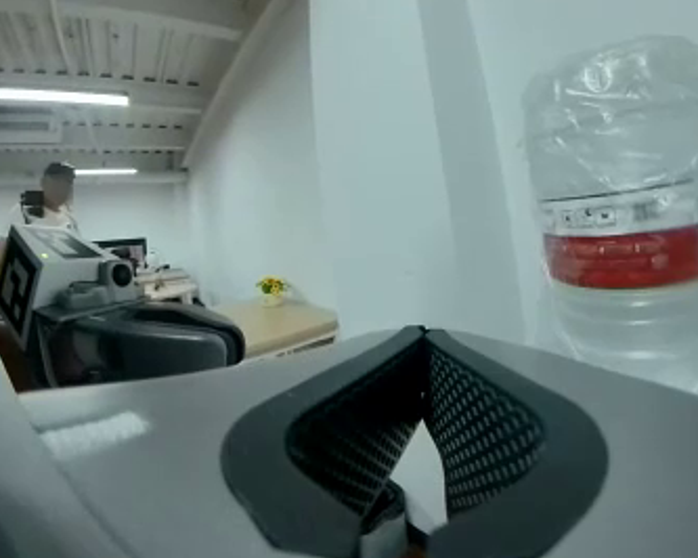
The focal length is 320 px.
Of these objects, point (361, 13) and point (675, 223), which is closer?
point (675, 223)

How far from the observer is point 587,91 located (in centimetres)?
22.2

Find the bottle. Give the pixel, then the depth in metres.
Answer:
(627,219), 0.229 metres

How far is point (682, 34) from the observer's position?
0.27 m

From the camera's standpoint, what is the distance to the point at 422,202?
67.5 cm

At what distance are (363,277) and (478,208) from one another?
0.39m

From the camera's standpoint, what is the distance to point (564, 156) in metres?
0.27

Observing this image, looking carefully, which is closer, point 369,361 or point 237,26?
point 369,361

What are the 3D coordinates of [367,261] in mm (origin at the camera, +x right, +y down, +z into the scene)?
(51, -48, 895)

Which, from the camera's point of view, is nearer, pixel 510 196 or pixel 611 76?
pixel 611 76

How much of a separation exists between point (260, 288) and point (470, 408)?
1.95 meters

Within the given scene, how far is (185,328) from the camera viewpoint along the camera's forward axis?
8.20 inches

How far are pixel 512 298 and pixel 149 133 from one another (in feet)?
17.80

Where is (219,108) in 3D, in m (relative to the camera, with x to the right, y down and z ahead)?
(-1.411, -1.626, 2.931)

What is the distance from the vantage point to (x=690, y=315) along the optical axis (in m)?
0.21

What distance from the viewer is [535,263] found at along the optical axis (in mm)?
711

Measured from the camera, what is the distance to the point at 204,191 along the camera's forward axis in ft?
12.39

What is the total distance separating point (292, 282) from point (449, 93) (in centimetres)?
154.8
